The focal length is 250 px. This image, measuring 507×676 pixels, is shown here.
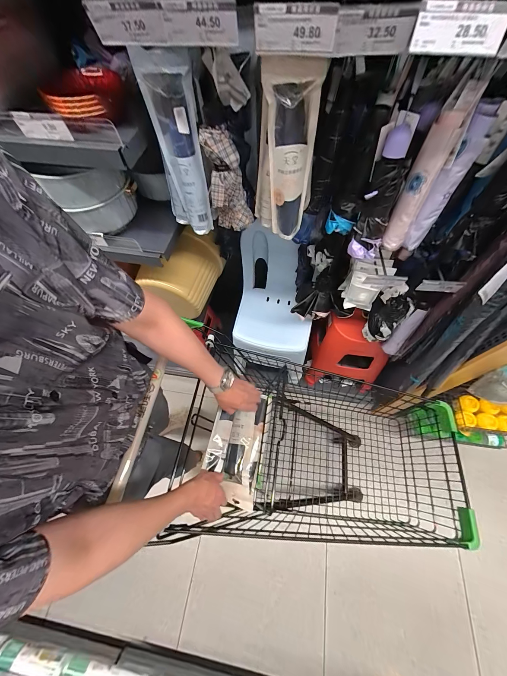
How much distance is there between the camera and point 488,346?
691 millimetres

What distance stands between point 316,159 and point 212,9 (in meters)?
0.330

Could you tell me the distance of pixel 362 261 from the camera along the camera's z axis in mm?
713

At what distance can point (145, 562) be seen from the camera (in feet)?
3.913

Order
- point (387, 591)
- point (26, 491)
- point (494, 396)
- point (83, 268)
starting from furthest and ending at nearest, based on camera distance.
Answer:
point (387, 591), point (494, 396), point (83, 268), point (26, 491)

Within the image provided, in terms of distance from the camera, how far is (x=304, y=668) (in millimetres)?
945

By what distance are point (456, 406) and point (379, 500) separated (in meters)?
0.472

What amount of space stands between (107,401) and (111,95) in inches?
21.35

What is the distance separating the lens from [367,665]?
3.096 feet

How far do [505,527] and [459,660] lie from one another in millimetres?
597

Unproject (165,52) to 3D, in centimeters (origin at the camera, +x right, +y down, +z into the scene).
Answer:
(-14.5, -46.8, 40.6)

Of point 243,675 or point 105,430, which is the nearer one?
point 105,430

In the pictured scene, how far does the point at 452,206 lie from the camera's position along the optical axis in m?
0.556

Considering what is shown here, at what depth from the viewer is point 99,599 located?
109.5cm

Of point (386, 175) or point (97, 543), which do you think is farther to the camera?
point (386, 175)

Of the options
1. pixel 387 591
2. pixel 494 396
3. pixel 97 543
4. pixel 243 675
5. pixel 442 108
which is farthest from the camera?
pixel 387 591

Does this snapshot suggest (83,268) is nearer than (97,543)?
Yes

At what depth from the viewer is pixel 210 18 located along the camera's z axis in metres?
0.316

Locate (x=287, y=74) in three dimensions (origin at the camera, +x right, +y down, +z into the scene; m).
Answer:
(0.052, -0.405, 0.381)

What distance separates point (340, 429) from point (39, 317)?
103.5 cm

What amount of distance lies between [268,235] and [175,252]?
0.345 m

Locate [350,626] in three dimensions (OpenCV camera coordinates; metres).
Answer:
(0.398, 1.179, 1.012)

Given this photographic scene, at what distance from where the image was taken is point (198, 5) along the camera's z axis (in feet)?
1.001
